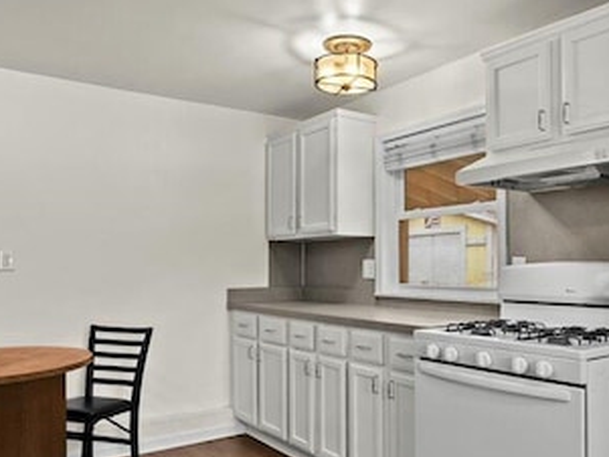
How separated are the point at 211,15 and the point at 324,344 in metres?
1.78

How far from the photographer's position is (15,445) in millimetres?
3126

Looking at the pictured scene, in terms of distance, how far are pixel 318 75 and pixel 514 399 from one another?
197 cm

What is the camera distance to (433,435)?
7.76ft

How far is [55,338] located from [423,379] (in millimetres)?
2488

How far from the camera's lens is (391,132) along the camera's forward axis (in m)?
3.93

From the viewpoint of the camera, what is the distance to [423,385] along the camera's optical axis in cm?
243

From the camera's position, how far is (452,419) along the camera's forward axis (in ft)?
7.47

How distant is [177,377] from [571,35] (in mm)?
3226

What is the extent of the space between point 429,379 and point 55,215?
2640 mm

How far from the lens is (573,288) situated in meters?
2.48

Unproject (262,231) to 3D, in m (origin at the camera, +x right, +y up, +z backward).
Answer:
(-0.31, -0.03, -4.70)

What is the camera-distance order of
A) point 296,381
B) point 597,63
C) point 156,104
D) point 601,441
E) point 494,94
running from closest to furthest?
point 601,441 < point 597,63 < point 494,94 < point 296,381 < point 156,104

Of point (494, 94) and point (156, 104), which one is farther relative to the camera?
point (156, 104)

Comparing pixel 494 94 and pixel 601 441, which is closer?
pixel 601 441

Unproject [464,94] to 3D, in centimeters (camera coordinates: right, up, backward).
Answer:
(92, 76, -344)

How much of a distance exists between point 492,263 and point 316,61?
1463 millimetres

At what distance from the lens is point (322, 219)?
405 centimetres

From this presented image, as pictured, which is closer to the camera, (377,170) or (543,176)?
(543,176)

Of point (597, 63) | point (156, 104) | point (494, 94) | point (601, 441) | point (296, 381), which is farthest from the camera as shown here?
point (156, 104)

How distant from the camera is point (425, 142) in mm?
3660

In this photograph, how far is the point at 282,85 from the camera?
4036 millimetres

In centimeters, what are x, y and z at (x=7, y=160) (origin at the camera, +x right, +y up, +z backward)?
(-175, 39, -382)
